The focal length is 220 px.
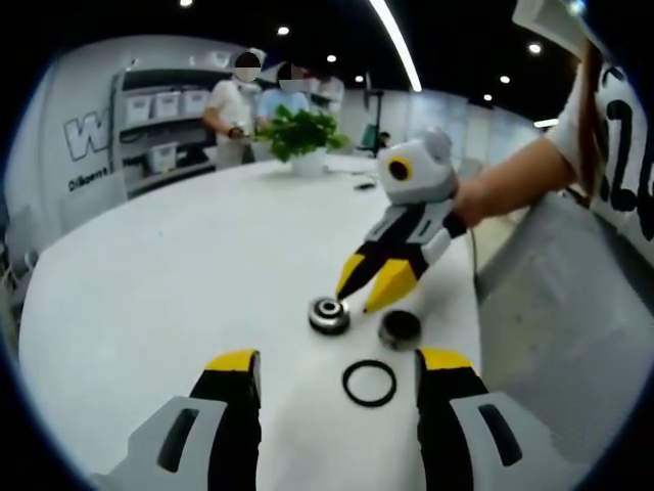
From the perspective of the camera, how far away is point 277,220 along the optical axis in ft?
1.453

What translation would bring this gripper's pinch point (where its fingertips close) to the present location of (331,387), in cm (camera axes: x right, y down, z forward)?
(-0.5, 5.2, 3.8)

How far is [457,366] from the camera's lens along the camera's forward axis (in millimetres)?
75

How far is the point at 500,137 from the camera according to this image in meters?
3.407

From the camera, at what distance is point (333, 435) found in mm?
116

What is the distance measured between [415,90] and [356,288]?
579.6cm

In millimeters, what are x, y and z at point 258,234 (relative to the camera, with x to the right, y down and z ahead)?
(-138, -31, 380)

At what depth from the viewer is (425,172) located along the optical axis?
7.48 inches

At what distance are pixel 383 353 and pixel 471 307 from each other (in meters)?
0.147

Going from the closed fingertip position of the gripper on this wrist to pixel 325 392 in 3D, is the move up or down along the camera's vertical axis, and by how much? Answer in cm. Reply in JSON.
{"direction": "down", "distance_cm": 5.5}

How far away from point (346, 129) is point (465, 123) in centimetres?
294.8

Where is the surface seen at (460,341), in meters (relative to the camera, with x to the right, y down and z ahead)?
(0.138, 0.098, 0.193)

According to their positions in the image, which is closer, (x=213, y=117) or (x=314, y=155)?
(x=314, y=155)

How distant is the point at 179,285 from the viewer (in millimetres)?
239

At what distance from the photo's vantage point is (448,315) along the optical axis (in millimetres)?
228

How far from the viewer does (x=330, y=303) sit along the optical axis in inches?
8.53

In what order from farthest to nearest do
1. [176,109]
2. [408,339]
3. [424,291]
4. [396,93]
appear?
[396,93] > [176,109] > [424,291] > [408,339]

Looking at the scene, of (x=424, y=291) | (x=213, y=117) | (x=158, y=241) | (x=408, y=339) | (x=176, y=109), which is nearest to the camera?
(x=408, y=339)

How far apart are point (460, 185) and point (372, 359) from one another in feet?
0.703

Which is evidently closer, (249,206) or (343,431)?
(343,431)

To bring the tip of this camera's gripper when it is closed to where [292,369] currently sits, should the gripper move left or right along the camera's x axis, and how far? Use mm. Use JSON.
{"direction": "left", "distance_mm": 38}

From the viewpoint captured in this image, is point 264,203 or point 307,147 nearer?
point 264,203

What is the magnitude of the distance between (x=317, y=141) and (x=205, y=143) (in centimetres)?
234.4

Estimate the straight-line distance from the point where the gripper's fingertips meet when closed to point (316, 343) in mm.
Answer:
85

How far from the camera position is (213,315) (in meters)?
0.206

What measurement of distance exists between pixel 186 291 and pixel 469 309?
14.56 inches

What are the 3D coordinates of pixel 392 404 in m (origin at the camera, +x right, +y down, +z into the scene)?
(0.048, 0.123, 0.139)
